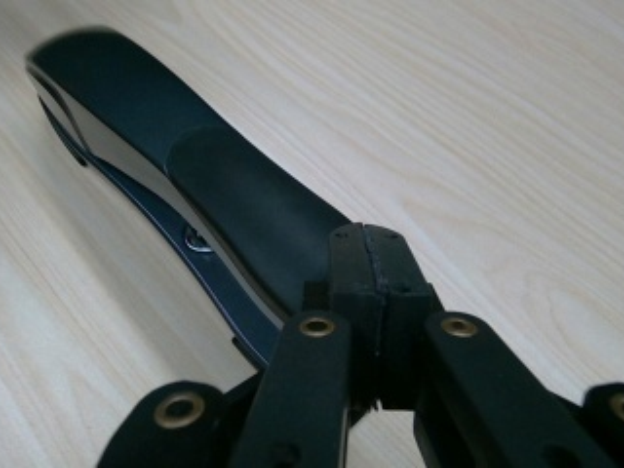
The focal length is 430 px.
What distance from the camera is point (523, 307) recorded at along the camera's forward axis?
0.21 m

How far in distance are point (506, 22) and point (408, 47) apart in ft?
0.29

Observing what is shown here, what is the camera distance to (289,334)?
72 mm

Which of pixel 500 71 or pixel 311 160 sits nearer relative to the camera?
pixel 311 160

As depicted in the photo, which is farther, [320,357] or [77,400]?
[77,400]

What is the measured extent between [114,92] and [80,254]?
0.08 metres

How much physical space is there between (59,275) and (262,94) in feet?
0.50

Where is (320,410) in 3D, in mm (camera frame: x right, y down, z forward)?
(1, 23, 55)

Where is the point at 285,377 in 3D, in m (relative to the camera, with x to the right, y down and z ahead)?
(-0.004, 0.021, 0.062)

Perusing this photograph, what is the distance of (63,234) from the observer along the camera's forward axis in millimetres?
216

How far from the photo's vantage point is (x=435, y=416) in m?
0.07

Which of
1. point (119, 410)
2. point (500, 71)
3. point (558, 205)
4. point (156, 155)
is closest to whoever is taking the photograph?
point (156, 155)

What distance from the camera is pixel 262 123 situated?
256mm

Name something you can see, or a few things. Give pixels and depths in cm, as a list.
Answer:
- pale wooden table [546, 176]: 24.9 cm

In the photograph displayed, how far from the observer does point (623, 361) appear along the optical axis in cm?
20.0

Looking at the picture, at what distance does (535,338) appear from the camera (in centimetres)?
20.3

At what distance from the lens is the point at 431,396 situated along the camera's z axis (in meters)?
0.07

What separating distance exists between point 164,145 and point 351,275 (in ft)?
0.35
